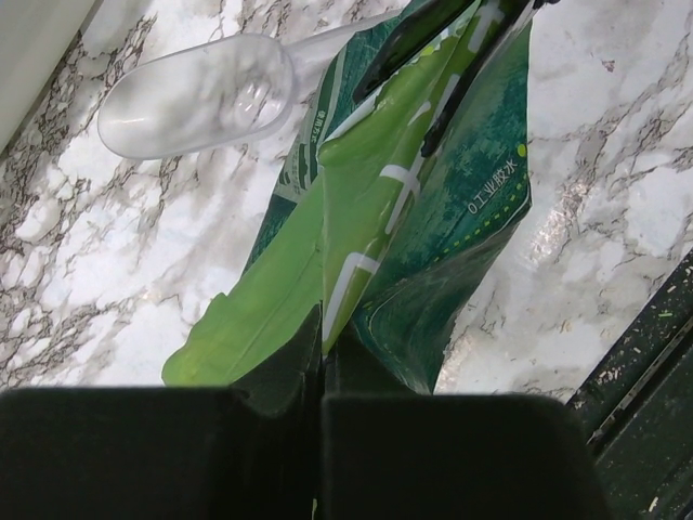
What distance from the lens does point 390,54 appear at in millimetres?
103

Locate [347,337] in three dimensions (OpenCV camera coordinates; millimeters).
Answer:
(-1, 19, 113)

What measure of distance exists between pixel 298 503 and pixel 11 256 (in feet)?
1.11

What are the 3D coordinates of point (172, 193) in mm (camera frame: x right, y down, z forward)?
(-123, -50, 293)

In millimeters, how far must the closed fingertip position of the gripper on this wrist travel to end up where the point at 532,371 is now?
182

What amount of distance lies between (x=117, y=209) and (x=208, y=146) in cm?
8.0

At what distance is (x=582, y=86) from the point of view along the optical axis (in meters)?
0.26

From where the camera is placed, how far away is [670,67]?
0.847 ft

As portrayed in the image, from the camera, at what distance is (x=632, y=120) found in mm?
261

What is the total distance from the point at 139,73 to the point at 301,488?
31.4cm

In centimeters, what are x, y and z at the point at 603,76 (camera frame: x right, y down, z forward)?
(15.9, -11.8, 26.2)

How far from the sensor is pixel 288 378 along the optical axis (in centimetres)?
8.7

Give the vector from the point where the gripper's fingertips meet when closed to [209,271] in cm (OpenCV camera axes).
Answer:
(-9.0, -1.4, 14.3)

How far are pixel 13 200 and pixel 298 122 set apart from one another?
0.22 meters

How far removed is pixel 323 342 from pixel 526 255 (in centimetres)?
20.4

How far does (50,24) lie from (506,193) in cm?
29.7

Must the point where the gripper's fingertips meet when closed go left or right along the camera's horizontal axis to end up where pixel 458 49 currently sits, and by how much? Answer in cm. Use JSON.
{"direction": "right", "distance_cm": 3.2}

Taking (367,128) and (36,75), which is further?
(36,75)

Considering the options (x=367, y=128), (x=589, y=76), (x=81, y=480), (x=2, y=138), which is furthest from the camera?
(x=2, y=138)

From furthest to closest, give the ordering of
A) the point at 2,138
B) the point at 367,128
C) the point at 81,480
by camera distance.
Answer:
the point at 2,138 > the point at 367,128 > the point at 81,480

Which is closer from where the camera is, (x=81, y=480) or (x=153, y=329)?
(x=81, y=480)

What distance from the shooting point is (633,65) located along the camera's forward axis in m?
0.26

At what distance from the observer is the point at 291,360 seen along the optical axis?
0.10 metres

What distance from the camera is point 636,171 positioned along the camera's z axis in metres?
0.26

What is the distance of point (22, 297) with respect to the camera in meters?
0.31

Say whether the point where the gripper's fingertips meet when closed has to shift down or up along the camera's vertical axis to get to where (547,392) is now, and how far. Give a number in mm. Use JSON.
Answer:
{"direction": "down", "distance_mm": 63}

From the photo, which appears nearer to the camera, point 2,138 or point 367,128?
point 367,128
